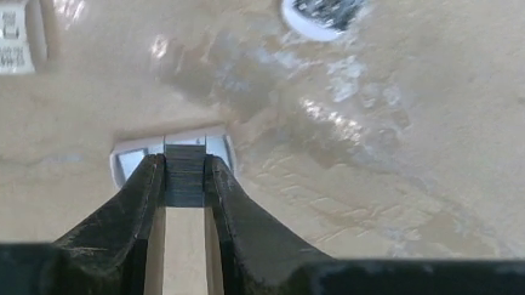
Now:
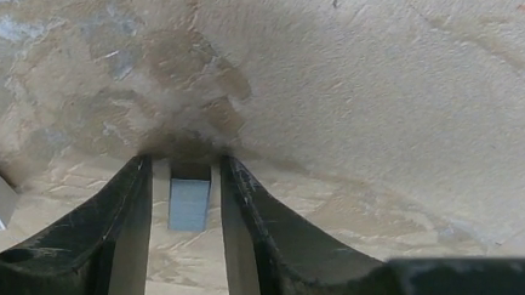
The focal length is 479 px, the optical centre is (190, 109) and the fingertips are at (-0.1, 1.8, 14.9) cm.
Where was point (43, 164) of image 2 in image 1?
[263, 154]
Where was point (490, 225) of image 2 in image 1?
out of view
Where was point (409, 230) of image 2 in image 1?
[483, 251]
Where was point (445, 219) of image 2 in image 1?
[508, 246]
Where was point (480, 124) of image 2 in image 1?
out of view
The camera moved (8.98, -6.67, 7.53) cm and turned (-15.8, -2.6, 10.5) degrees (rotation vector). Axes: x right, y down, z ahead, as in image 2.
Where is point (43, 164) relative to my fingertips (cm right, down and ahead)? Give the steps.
Same point in image 1: (263, 154)
Lens distortion: small
Without the rotation = (263, 154) rotated by (15.8, 2.6, -10.5) degrees = (282, 5)
Shift in x = 282 - 43 = 239 px
Pixels from centre = 282 - 190 = 92 px
Depth = (focal length * move right - pixels from centre * move ahead) / shift = (479 * 8.98 - 92 * 7.53) / 239 = (4301.42 - 692.76) / 239 = 3608.66 / 239 = 15.1 cm
Right of the camera = (x - centre x) * depth / focal length = (43 - 190) * 15.1 / 479 = -4.6 cm
Down from the camera = (y - centre y) * depth / focal length = (164 - 109) * 15.1 / 479 = 1.7 cm
Offset = (right, down, depth) - fingertips = (-4.6, 1.7, 15.1) - (-0.1, 1.8, 14.9) = (-4.5, -0.1, 0.2) cm
If I closed now, would that point be between the fingertips? maybe
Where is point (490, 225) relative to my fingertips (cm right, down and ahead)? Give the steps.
Same point in image 1: out of view, so can't triangulate
Depth by eye ≈ 16.7 cm
Right of the camera ≈ 10.6 cm
Down from the camera ≈ 4.1 cm
Offset = (right, down, depth) - fingertips = (10.6, 4.1, 16.7) - (-0.1, 1.8, 14.9) = (10.7, 2.3, 1.8) cm
If I closed now, would that point be between the fingertips? no
